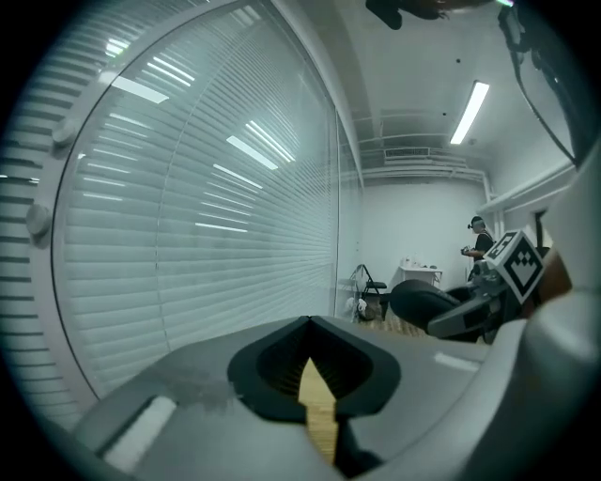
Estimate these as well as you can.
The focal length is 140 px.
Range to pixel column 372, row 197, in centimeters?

272.1 centimeters

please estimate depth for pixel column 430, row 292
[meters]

0.142 meters

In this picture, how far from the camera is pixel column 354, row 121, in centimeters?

203.6 centimeters

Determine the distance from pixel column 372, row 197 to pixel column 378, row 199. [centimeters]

14.2 centimeters

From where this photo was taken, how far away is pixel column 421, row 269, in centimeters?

209.8 centimeters

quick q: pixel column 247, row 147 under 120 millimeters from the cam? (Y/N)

N

